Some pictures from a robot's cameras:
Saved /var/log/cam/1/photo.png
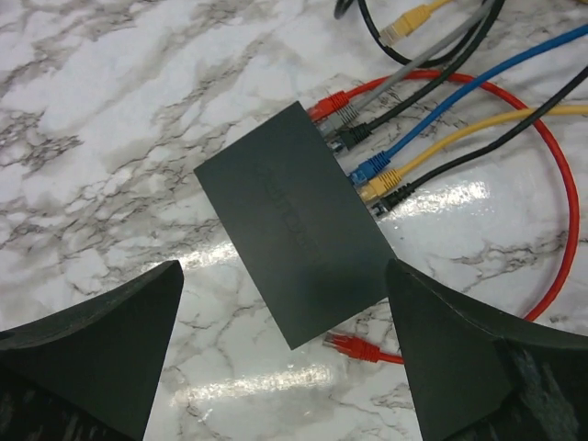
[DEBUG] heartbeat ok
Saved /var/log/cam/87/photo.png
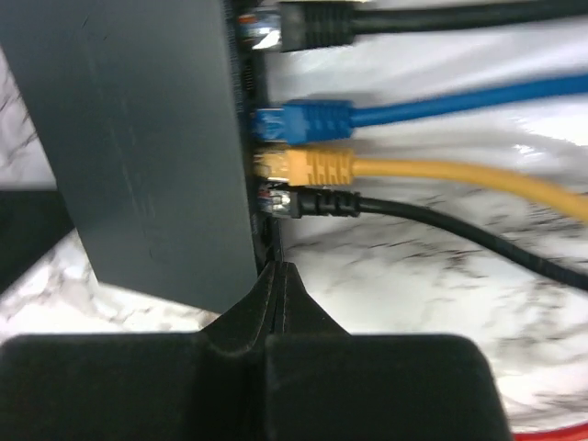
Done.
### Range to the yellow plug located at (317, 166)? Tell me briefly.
It's about 0.122 m away.

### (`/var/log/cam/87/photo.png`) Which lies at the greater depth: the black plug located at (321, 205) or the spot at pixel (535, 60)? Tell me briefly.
The black plug located at (321, 205) is deeper.

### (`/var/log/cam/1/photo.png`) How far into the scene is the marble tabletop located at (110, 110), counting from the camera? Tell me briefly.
Roughly 0.335 m from the viewpoint.

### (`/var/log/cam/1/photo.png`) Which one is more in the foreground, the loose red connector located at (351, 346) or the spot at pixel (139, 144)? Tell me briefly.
The loose red connector located at (351, 346) is in front.

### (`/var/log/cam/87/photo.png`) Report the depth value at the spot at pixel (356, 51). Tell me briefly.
The camera is 0.115 m from the spot at pixel (356, 51).

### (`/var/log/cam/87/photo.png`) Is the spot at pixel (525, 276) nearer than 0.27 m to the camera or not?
Yes

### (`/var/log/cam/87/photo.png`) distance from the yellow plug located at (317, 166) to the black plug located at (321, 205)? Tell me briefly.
Estimated: 0.015 m.

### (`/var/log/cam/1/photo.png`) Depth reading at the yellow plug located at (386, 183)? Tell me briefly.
About 0.266 m from the camera.

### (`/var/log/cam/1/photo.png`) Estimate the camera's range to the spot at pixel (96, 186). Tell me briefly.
About 0.331 m.

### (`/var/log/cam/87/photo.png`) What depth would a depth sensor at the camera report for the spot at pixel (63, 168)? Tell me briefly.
0.156 m.

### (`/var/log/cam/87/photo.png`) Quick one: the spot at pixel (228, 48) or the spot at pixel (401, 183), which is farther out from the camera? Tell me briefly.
It would be the spot at pixel (401, 183).

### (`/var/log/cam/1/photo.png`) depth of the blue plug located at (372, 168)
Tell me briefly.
It's roughly 0.266 m from the lens.

